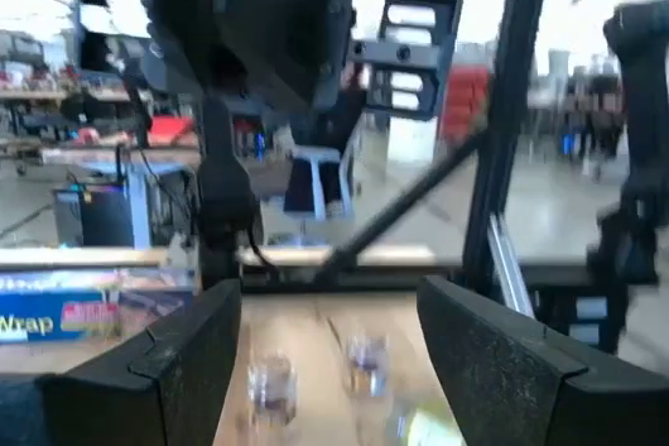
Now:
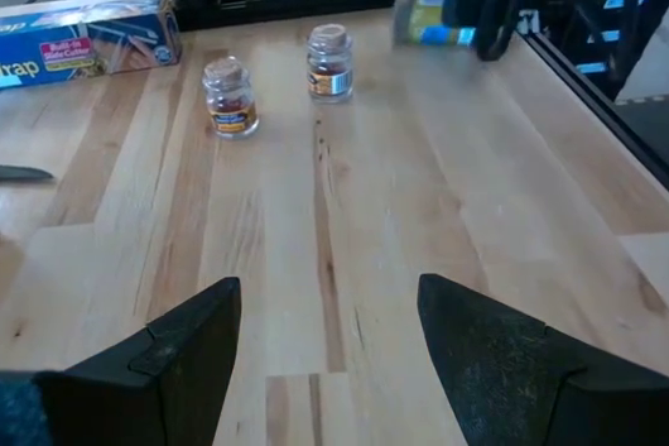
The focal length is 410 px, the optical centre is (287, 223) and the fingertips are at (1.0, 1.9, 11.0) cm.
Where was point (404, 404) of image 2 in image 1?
out of view
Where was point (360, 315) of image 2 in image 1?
out of view
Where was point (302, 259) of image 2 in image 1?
out of view
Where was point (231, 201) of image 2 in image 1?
out of view
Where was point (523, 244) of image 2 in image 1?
out of view
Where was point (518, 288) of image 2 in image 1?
out of view
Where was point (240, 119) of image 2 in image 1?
[281, 417]
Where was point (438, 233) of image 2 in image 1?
out of view
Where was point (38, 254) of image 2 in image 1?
out of view
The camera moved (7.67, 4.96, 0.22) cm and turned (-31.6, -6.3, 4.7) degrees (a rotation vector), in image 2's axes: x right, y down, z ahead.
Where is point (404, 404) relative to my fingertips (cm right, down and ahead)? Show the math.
Same point in image 1: out of view, so can't triangulate
Depth by eye: about 20.1 cm
Right of the camera = (x - centre x) * depth / focal length = (404 - 287) * 20.1 / 410 = 5.7 cm
Down from the camera = (y - centre y) * depth / focal length = (404 - 223) * 20.1 / 410 = 8.9 cm
From the fingertips = (right, down, depth) - fingertips = (5.7, 8.9, 20.1) - (1.0, 1.9, 11.0) = (4.7, 7.0, 9.1) cm
If I closed now, would that point be between the fingertips? no
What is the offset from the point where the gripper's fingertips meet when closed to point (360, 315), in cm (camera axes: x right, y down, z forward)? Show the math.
Same point in image 1: out of view, so can't triangulate
Depth by eye: about 23.5 cm
Right of the camera = (x - centre x) * depth / focal length = (360 - 287) * 23.5 / 410 = 4.2 cm
Down from the camera = (y - centre y) * depth / focal length = (315 - 223) * 23.5 / 410 = 5.3 cm
From the fingertips = (right, down, depth) - fingertips = (4.2, 5.3, 23.5) - (1.0, 1.9, 11.0) = (3.2, 3.4, 12.5) cm
If I closed now, would that point be between the fingertips? no
